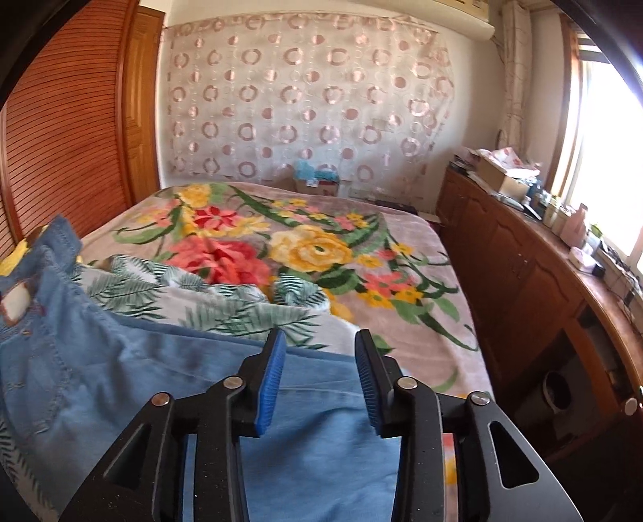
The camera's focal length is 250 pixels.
Roughly how much farther back than the jeans at (120, 381) is the wooden cabinet at (534, 289), in cm? Around 61.5 centimeters, I think.
What distance is the spot at (350, 159) from the camera at, in cm? That's 158.9 centimeters.
camera distance: the floral blanket at (321, 249) less than the palm-leaf sheet at (224, 313)? No
Say which is more distant from the camera: the spot at (143, 188) or the spot at (215, 375). The spot at (143, 188) is the more distant one.
